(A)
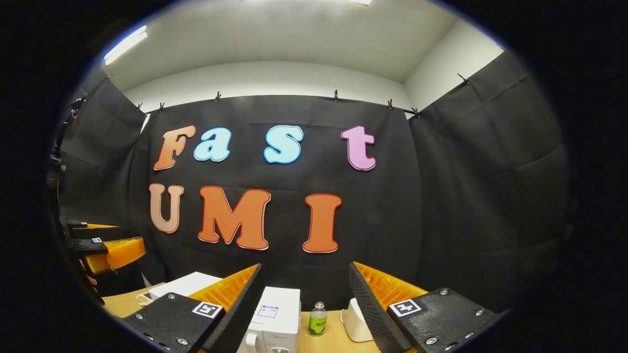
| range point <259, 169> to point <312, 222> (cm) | 36.0 |
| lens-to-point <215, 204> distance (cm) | 68.6 |
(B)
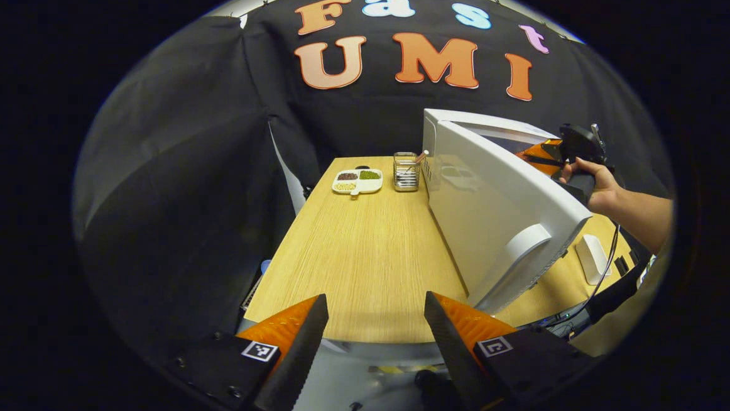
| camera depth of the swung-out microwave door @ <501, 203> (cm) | 18.7 |
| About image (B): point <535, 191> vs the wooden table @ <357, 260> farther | wooden table @ <357, 260> |
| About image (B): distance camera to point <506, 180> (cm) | 17.4 |
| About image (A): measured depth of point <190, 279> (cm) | 38.9 |
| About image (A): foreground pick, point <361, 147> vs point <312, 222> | point <312, 222> |
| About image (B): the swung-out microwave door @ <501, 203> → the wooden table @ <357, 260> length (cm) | 27.4 |
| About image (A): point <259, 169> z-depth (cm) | 76.4 |
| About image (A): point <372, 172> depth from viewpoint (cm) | 80.8 |
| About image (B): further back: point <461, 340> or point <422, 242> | point <422, 242> |
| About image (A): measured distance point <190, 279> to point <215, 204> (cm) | 40.1 |
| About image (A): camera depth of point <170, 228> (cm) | 60.4 |
